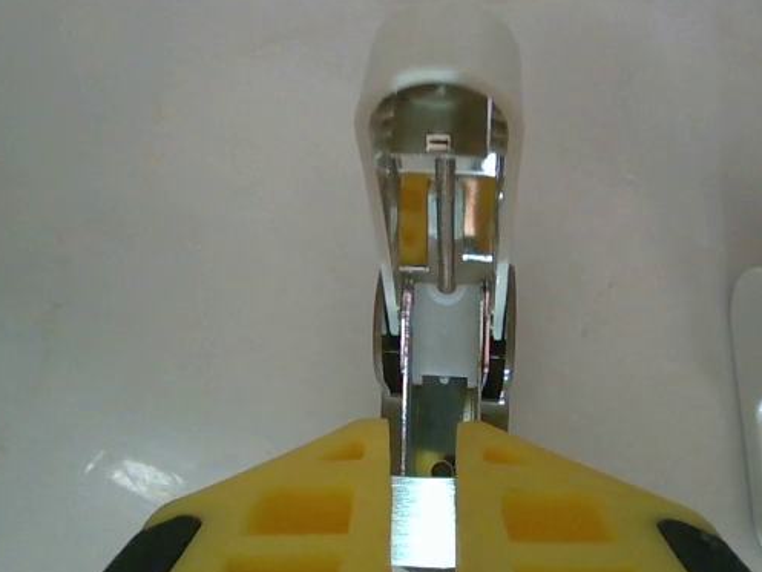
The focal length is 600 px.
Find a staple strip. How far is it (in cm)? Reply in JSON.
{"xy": [422, 535], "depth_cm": 8.5}
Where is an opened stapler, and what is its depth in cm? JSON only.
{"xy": [440, 154], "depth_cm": 8.3}
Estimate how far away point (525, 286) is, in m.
0.137
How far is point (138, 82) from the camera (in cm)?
15.1
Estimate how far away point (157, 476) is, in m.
0.138
